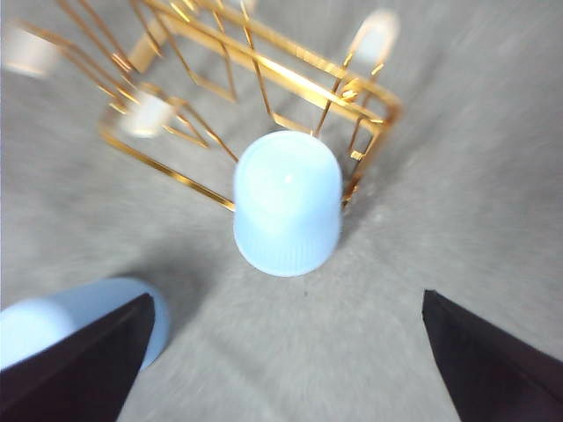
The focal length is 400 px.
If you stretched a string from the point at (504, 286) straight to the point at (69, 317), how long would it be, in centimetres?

Just about 31.5 cm.

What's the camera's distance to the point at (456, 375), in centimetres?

Estimated at 10.2 cm.

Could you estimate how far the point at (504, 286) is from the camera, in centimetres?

Close to 32.3 cm.

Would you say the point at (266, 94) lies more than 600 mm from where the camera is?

No.

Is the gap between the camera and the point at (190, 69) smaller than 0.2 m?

No.

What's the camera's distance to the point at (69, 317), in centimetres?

22.9 cm or so.

